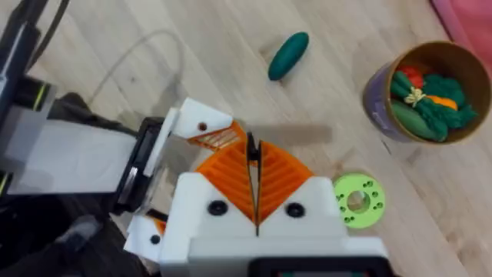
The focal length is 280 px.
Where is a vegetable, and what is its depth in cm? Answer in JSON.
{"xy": [288, 56], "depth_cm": 43.6}
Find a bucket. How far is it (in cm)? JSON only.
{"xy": [427, 88], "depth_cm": 40.6}
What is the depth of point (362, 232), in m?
0.471
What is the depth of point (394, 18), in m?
0.468
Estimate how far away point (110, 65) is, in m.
0.465
